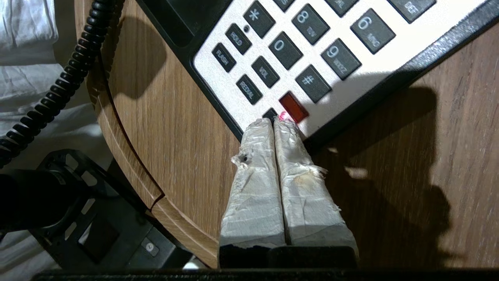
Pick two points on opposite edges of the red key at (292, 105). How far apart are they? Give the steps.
Physical span ≈ 1.5 cm
Endpoints: (284, 95), (303, 119)
Apparent span = √((303 - 284)² + (119 - 95)²) = 31 px
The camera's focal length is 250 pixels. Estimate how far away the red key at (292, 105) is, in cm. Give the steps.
Depth = focal length × physical span / apparent span = 250 × 1.5 / 31 = 12.1 cm
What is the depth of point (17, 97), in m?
0.348
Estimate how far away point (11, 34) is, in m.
0.303
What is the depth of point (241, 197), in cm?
8.1
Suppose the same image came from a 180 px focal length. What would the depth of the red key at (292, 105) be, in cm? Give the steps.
Depth = focal length × physical span / apparent span = 180 × 1.5 / 31 = 8.7 cm
